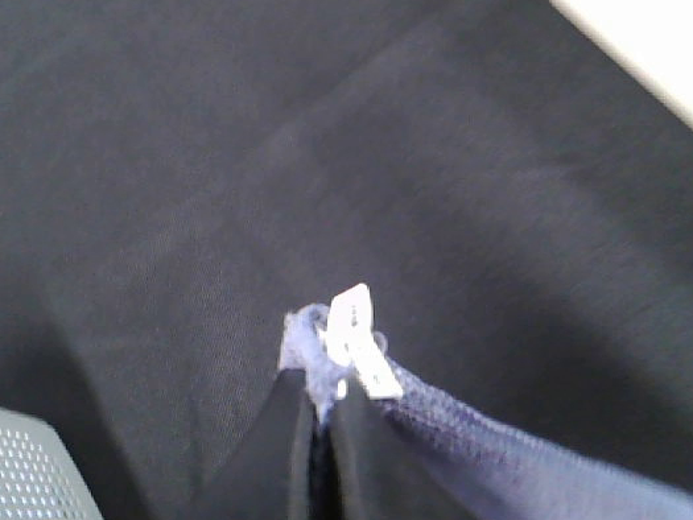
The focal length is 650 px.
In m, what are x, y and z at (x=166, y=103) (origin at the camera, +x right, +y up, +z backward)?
(-0.153, 0.133, -0.545)

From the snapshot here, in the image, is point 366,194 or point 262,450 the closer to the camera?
point 262,450

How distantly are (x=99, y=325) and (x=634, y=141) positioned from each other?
0.40 metres

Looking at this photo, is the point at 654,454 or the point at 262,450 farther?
the point at 654,454

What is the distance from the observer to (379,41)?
1.698 ft

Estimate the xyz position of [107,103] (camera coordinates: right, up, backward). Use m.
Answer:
(-0.209, 0.137, -0.561)

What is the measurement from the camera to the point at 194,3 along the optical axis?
0.57 metres

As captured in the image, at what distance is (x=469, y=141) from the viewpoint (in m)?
0.47

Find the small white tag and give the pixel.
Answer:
(359, 339)

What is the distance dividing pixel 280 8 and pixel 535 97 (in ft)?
0.75

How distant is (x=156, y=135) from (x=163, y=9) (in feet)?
0.43

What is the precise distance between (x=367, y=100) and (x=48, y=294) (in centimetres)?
29.5

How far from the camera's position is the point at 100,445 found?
45.9cm

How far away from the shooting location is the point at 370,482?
0.08 m

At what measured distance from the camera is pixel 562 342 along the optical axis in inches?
16.41

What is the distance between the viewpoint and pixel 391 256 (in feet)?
1.50

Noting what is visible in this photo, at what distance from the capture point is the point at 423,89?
49.5cm

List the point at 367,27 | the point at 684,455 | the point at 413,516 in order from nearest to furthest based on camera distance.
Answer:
1. the point at 413,516
2. the point at 684,455
3. the point at 367,27
